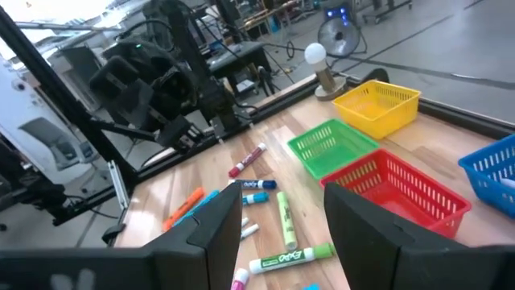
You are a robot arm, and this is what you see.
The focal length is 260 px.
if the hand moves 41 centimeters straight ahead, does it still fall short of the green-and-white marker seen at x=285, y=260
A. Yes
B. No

B

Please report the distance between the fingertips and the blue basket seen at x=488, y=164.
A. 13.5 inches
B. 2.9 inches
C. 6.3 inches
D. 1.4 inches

A

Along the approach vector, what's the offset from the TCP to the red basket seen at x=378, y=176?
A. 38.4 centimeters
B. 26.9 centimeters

B

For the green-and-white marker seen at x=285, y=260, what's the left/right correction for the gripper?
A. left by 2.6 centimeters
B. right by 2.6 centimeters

B

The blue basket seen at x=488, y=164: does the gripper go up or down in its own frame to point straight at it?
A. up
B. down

B

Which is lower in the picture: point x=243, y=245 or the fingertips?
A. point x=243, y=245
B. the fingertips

A

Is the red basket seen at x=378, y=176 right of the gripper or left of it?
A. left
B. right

B

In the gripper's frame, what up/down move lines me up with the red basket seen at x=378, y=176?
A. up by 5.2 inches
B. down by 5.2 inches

B

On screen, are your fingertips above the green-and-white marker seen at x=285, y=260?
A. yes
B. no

A

